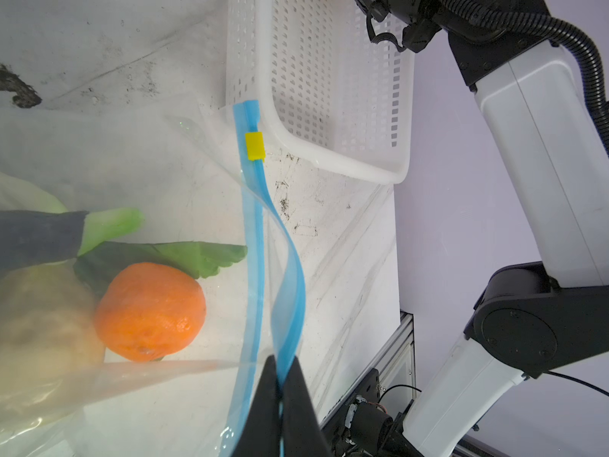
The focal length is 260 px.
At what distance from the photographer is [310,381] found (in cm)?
38.8

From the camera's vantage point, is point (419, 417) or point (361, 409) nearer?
point (419, 417)

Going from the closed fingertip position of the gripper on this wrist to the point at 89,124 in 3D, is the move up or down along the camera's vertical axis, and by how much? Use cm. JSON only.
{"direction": "up", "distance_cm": 12.1}

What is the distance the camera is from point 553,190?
21.7 centimetres

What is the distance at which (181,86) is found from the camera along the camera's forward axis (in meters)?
0.224

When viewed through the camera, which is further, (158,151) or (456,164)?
(456,164)

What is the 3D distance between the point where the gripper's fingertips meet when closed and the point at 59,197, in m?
0.188

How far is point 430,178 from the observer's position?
0.602 m

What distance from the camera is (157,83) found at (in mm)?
208

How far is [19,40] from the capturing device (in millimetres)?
146

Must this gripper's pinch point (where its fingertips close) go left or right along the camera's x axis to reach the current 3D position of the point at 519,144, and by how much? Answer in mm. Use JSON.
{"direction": "right", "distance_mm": 180}

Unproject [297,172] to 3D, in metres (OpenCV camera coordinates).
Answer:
(-0.011, -0.071, 0.348)

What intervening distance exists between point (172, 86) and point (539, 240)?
336 millimetres

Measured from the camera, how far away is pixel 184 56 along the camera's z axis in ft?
0.735

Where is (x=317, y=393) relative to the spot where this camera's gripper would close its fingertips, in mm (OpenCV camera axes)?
(27, 187, 308)

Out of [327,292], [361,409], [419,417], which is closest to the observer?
[419,417]

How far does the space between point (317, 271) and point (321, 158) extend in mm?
209

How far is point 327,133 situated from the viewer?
1.275 feet

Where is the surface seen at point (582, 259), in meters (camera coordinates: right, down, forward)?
(0.211, 0.022, 0.217)

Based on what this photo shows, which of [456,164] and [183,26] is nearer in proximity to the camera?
[183,26]

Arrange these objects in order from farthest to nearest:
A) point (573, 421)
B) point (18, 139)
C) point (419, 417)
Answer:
point (573, 421) > point (419, 417) > point (18, 139)

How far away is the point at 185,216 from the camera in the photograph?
0.232 metres

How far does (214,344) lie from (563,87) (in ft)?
1.153

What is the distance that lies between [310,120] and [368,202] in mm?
207

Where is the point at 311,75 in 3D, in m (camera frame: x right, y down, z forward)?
(0.008, -0.197, 0.352)

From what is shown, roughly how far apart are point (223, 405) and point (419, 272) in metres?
0.547

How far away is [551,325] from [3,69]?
0.419 meters
